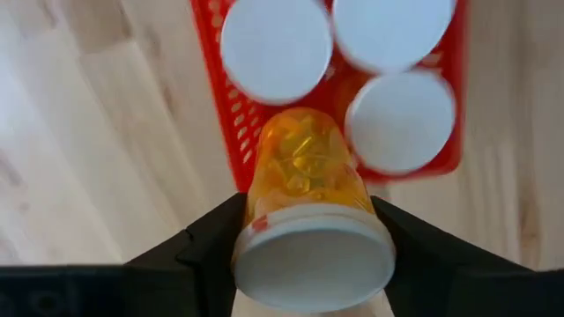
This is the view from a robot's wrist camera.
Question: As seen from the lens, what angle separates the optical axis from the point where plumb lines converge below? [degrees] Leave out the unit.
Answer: 19

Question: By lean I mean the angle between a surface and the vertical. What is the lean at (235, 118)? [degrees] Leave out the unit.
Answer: 65

